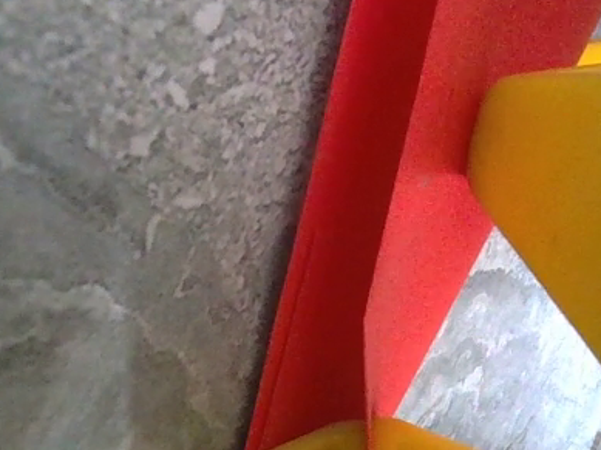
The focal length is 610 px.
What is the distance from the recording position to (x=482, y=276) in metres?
0.138

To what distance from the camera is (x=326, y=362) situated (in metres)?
0.084

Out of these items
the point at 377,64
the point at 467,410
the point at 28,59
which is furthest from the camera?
the point at 467,410

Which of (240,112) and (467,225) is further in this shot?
(467,225)

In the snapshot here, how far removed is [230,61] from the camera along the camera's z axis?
0.062 metres

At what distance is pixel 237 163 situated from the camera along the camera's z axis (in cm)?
6.6

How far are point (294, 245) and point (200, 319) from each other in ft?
0.053

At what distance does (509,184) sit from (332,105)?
24mm

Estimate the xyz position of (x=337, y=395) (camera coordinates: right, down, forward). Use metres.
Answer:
(0.006, 0.025, 0.088)

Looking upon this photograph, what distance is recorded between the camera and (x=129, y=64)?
5.3cm

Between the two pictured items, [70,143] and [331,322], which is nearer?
[70,143]

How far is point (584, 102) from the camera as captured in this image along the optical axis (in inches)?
2.42

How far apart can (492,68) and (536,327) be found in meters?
0.129

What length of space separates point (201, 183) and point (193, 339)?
0.057 ft

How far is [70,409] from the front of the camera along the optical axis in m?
0.057

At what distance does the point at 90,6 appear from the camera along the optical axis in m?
0.049

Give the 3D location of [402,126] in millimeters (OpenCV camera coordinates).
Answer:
(13, -13, 76)

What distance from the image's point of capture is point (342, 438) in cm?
8.2

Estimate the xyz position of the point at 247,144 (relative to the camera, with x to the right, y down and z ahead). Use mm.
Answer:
(-6, -9, 67)

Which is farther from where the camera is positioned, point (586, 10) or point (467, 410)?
point (467, 410)

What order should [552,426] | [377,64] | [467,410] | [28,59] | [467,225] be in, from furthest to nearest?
[552,426] → [467,410] → [467,225] → [377,64] → [28,59]
